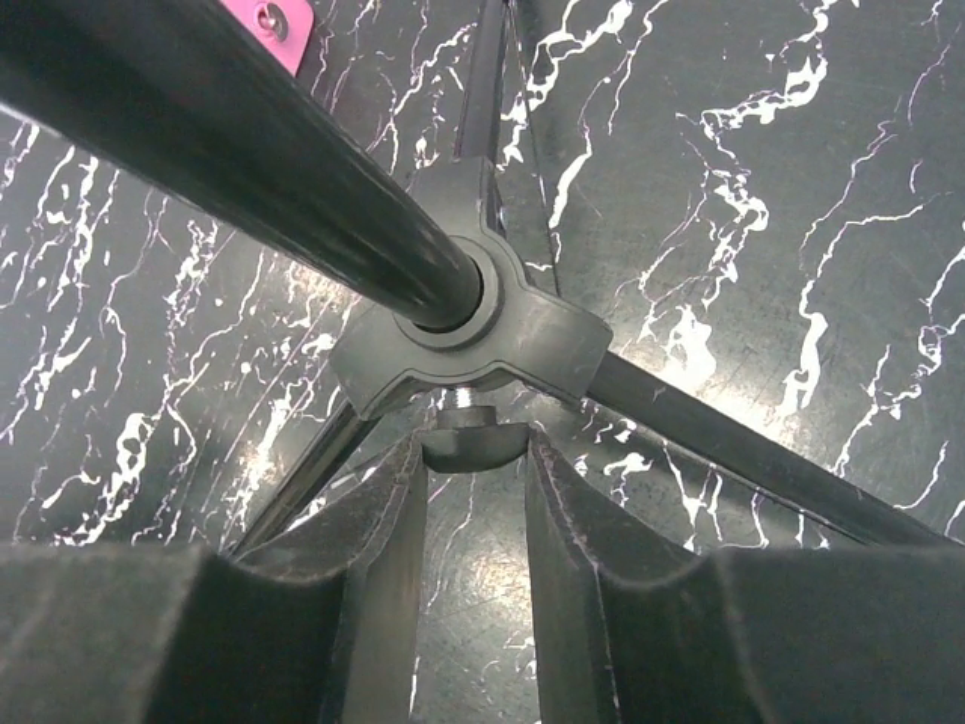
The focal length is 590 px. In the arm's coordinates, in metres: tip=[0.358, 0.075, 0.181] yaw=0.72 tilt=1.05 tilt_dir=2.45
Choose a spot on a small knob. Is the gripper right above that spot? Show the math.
Small knob: at (475, 441)
Spot straight below the gripper: (477, 446)
Gap right in the image: about 0.004 m
Gap up in the image: about 0.000 m
Image right, in the arm's axes = (cos(yaw), sin(yaw)) = (cos(0.72), sin(0.72)) = (0.752, 0.659)
Image up, in the arm's axes = (-sin(yaw), cos(yaw)) = (-0.659, 0.752)
Move = gap right * image right + gap up * image up = 0.004 * (0.752, 0.659) + 0.000 * (-0.659, 0.752) = (0.003, 0.003) m
Goal = tip + move = (0.358, 0.075) + (0.003, 0.003) = (0.361, 0.078) m
Distance to move = sqrt(0.003^2 + 0.003^2) = 0.004 m
Lined up (within 0.02 m)? 0.004 < 0.02, so yes
